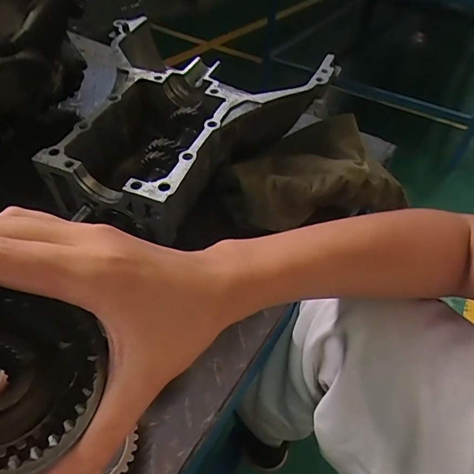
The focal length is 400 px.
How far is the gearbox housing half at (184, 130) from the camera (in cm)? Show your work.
Edges: (69, 33), (314, 99)
Physical span ≈ 28.2 cm
Span in the image = √((314 - 69)² + (99 - 33)²) = 254 px
Depth = focal length · physical span / span in the image = 400 · 28.2 / 254 = 44.4 cm
